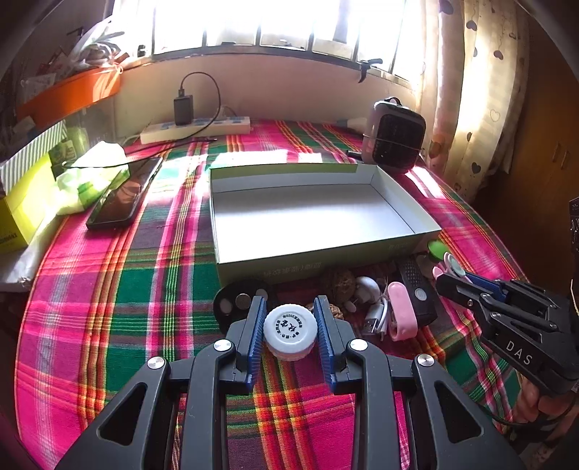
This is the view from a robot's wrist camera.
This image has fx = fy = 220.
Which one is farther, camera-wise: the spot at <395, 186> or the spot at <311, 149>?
The spot at <311, 149>.

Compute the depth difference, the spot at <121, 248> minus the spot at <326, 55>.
Approximately -251 millimeters.

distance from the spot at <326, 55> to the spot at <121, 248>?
Approximately 641 millimeters.

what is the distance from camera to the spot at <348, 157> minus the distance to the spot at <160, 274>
Approximately 225 millimeters.

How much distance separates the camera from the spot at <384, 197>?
Approximately 301 millimeters.

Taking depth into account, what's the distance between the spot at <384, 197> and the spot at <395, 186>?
Approximately 28 millimeters.

